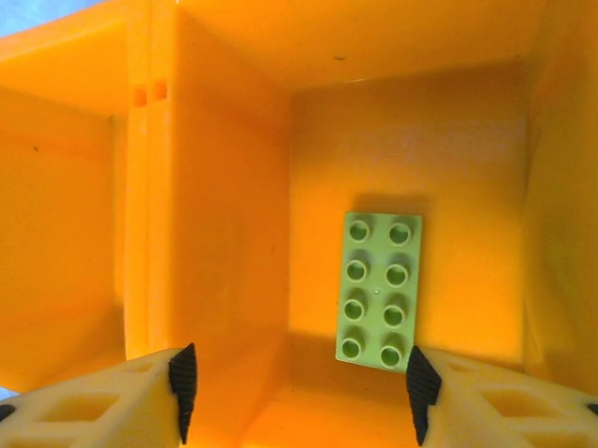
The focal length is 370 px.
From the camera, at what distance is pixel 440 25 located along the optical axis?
0.398ft

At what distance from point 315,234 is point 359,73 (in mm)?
72

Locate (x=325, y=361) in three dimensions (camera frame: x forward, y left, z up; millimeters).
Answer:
(169, -12, -63)

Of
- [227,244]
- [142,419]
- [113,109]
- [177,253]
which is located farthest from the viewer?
[113,109]

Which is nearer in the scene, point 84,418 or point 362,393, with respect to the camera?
point 84,418

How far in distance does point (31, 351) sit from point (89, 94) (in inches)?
5.13

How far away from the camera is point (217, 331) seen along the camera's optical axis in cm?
12.8

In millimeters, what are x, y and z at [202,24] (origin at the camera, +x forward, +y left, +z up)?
(118, 31, 64)

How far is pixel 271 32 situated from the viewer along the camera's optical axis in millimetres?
124

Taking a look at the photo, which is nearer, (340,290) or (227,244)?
(227,244)

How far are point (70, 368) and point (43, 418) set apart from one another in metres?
0.162

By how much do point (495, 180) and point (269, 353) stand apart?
0.116 meters

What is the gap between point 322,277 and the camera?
17.0 cm

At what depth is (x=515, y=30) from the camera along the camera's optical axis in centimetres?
12.3

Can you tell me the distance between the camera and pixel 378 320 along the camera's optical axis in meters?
0.148

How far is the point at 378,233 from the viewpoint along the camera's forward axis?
14.8 centimetres

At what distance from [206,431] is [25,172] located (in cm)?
15.0

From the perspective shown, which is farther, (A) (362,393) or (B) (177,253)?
(A) (362,393)

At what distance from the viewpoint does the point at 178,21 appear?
111mm

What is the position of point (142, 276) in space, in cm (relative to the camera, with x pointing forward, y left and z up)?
(11.3, 4.8, -1.6)

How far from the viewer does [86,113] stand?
201 mm

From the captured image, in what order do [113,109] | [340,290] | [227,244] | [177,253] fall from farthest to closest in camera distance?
1. [113,109]
2. [340,290]
3. [227,244]
4. [177,253]

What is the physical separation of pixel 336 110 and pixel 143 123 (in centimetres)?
8.6
